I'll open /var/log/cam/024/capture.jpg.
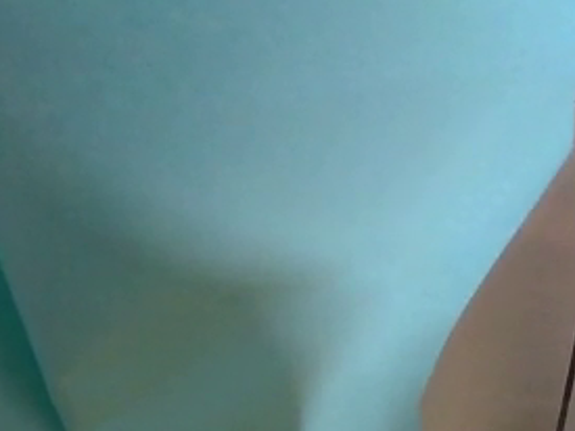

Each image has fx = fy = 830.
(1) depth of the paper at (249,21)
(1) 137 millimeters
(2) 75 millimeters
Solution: 2
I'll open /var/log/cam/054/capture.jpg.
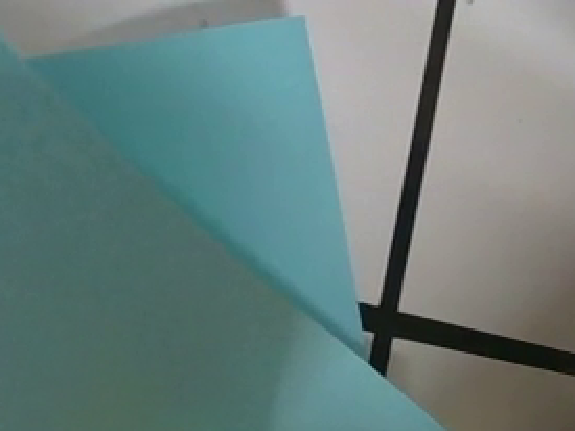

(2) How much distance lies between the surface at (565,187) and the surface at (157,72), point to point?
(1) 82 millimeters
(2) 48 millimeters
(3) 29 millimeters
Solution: 1
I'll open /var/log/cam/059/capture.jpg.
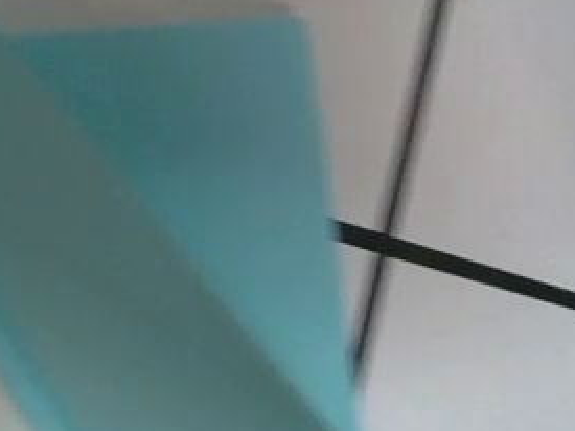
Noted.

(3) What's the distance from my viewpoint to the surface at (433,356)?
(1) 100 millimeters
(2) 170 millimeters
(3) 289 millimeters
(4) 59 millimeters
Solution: 2
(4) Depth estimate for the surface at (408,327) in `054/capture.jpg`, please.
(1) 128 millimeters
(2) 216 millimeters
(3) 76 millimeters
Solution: 1
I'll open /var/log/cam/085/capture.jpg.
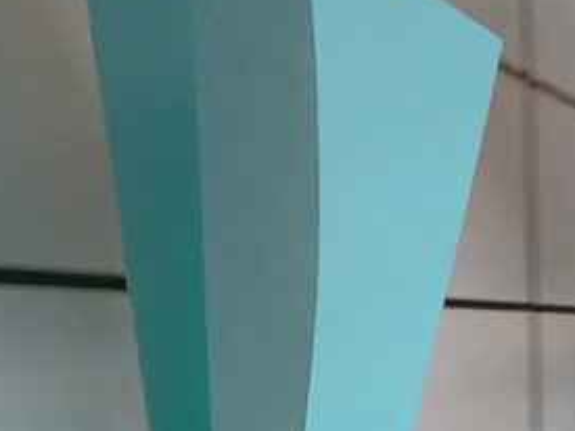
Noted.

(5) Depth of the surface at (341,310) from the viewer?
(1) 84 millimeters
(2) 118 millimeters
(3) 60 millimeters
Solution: 2
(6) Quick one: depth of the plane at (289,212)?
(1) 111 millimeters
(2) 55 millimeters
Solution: 1
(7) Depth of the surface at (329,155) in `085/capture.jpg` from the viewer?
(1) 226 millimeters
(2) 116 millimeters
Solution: 2
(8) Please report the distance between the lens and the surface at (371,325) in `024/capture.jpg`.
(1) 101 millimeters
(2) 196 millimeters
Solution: 1
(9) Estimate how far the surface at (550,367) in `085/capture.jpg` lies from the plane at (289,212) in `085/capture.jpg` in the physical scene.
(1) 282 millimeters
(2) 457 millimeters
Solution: 1
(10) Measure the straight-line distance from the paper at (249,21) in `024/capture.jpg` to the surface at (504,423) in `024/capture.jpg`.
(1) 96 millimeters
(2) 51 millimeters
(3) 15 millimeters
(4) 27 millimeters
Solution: 1
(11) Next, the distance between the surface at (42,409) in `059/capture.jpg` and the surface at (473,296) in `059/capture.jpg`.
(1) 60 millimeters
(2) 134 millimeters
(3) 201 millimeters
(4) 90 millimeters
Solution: 4
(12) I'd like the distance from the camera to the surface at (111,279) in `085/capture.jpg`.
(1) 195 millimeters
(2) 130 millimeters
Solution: 1
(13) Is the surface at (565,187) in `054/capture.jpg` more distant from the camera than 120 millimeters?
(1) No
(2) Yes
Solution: 2
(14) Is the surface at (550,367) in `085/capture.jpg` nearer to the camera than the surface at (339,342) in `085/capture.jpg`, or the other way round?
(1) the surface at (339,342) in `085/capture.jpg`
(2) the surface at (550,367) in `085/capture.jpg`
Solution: 1
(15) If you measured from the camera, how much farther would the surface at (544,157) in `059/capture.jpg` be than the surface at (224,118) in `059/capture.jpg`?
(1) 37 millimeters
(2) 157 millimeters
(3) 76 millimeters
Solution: 1
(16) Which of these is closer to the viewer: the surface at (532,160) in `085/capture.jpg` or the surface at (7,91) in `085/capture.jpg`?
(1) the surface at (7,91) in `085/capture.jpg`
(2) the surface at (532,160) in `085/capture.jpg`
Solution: 1
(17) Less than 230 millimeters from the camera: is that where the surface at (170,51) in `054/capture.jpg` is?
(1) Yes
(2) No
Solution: 1
